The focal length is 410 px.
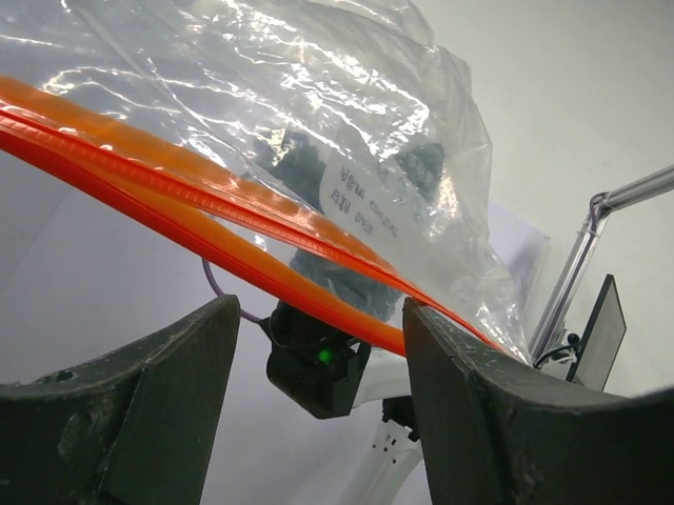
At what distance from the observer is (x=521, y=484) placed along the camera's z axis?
0.063m

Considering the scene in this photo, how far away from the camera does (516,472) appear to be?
0.063m

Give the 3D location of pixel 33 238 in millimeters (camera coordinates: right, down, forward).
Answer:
(-632, -36, 851)

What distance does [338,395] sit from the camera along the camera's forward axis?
13.79 inches

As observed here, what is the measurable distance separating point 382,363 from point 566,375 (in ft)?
1.236

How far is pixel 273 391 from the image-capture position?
0.825 m

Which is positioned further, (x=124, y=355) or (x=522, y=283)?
(x=522, y=283)

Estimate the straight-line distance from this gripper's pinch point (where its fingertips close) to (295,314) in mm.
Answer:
196

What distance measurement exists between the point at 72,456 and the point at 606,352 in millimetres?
839

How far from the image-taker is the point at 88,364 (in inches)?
3.40

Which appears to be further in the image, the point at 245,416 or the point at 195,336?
the point at 245,416

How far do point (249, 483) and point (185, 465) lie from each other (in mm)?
812

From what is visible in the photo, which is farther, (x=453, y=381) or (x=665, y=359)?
(x=665, y=359)

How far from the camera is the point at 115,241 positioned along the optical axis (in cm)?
85.7

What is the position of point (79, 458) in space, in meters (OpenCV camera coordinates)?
(-0.039, 0.031, 0.062)

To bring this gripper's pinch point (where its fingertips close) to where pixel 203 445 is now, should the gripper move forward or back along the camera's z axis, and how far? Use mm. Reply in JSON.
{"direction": "back", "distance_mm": 32}

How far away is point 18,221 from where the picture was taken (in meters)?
0.797

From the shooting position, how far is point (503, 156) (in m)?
0.923

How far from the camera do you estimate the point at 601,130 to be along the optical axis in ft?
3.132

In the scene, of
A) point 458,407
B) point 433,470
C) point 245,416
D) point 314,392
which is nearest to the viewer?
point 458,407

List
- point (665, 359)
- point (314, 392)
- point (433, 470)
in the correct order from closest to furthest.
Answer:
1. point (433, 470)
2. point (314, 392)
3. point (665, 359)

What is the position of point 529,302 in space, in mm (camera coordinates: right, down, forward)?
(414, 101, 879)

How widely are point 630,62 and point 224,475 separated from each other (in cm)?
130.5

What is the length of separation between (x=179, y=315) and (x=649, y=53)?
1.254 meters

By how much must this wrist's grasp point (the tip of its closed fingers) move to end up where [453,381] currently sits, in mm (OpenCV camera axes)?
(24, 9, -60)

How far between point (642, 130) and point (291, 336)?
1.043 meters

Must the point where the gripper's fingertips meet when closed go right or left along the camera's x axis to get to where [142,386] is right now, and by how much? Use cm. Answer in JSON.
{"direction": "left", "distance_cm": 3.9}
